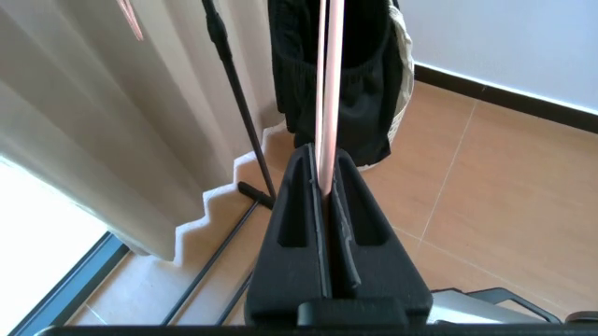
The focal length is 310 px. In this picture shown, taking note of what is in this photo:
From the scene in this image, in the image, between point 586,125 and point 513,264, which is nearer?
point 513,264

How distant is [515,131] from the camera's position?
127.5cm

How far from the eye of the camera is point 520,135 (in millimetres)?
1256

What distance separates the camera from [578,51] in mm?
1063

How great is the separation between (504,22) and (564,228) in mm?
772

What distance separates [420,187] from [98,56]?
3.671 feet

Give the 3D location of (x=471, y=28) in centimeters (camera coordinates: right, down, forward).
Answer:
(70.4, -56.4, 120.7)

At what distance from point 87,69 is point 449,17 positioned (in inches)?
50.53

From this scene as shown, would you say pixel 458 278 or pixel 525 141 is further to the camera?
pixel 525 141

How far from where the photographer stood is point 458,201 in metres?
1.14

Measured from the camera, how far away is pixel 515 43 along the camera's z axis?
1154mm

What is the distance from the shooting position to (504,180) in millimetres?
1160

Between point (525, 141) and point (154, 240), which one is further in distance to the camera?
point (525, 141)

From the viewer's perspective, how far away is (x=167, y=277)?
1.12 metres

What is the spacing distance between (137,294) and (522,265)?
4.374 ft

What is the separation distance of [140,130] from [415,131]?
108.4 cm

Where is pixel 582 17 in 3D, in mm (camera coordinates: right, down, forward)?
(941, -498, 992)

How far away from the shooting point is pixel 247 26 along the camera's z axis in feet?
3.29

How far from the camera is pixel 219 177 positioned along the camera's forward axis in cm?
123.1

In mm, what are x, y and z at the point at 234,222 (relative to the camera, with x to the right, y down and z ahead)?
(-243, 215, 1219)

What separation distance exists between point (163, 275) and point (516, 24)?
5.264 ft
